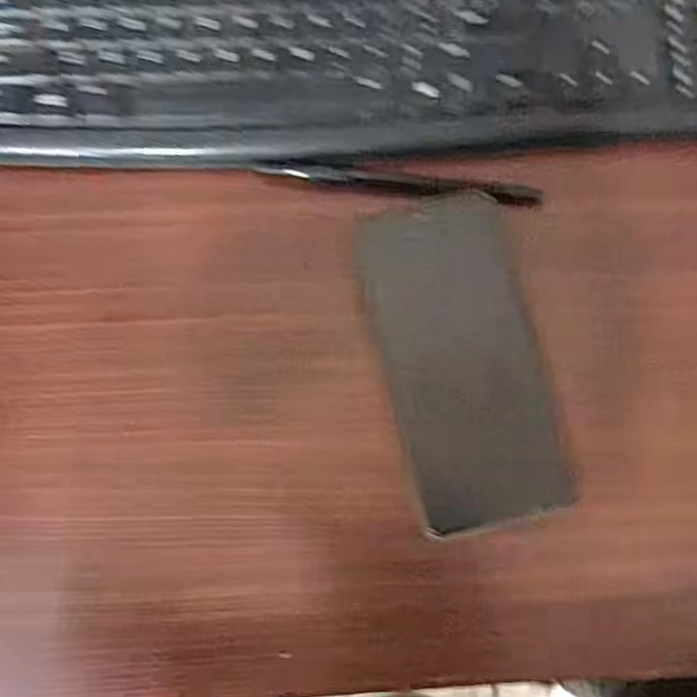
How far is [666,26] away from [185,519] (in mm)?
360

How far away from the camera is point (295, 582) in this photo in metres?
0.325

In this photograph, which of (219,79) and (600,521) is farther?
(219,79)

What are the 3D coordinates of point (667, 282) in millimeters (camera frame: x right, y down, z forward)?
(166, -34, 325)

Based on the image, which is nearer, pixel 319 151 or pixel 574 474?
pixel 574 474

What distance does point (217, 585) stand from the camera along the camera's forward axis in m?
0.325

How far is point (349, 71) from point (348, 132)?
0.107 ft

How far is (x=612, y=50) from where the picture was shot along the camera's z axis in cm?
34.4

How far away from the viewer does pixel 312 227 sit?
0.347 m

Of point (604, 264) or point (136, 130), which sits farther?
point (136, 130)

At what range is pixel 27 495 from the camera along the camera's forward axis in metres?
0.331

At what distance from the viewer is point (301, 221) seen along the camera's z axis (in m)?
0.348

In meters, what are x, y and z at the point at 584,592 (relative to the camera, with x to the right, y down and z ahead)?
(0.115, 0.119, 0.298)

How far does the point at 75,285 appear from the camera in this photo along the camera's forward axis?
13.86 inches

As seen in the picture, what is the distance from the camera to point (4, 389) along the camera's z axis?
0.341 meters

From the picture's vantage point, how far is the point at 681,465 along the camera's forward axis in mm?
299

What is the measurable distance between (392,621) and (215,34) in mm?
314

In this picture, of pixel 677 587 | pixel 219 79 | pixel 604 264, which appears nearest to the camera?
pixel 677 587

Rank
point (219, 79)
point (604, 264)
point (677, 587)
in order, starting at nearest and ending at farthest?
point (677, 587) < point (604, 264) < point (219, 79)

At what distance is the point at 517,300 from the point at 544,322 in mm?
18

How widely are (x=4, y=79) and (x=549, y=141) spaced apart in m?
0.278

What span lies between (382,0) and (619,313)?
0.208 meters

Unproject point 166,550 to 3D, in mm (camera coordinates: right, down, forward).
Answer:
(-88, 100, 327)
